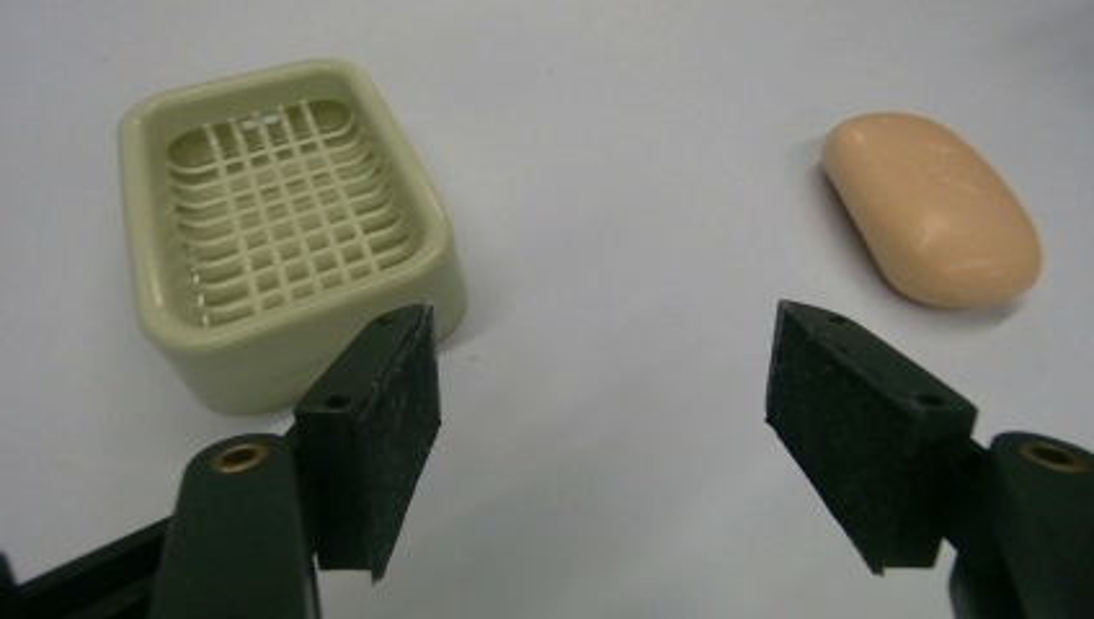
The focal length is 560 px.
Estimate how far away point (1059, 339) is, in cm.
18.6
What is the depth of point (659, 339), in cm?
18.1
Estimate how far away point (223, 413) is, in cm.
16.0
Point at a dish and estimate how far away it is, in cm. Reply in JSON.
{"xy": [285, 233], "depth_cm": 18.6}
